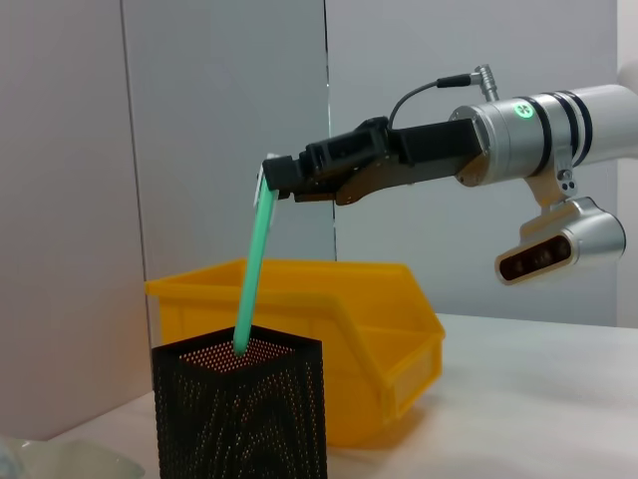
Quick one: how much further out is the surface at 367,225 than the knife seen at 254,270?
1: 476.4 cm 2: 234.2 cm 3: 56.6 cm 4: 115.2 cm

3

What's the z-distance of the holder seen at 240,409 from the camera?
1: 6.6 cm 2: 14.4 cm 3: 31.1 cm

3

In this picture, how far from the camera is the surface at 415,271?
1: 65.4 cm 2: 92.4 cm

2

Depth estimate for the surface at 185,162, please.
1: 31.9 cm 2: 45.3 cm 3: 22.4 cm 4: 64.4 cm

4

